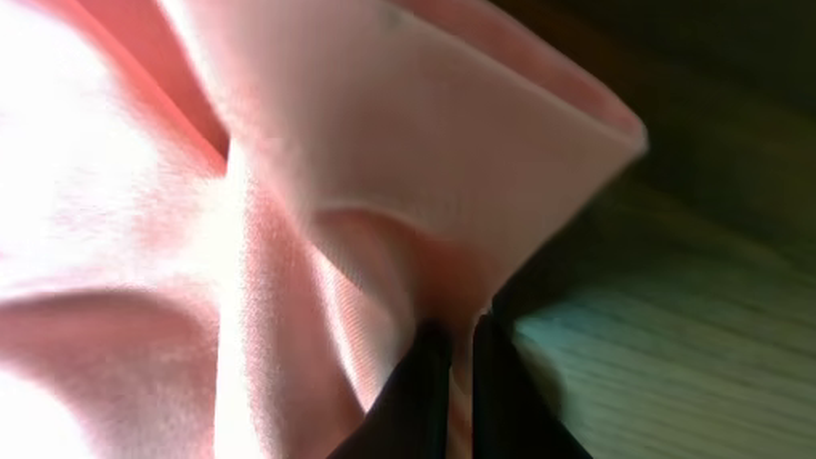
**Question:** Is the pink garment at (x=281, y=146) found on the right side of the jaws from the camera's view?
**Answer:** No

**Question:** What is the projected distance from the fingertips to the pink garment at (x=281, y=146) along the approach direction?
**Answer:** 0.009 m in the pointing direction.

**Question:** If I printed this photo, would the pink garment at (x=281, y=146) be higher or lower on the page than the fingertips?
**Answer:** The pink garment at (x=281, y=146) is higher in the photo.

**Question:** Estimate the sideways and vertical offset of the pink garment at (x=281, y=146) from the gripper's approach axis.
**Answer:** Move 0.030 m to the left and 0.038 m up.

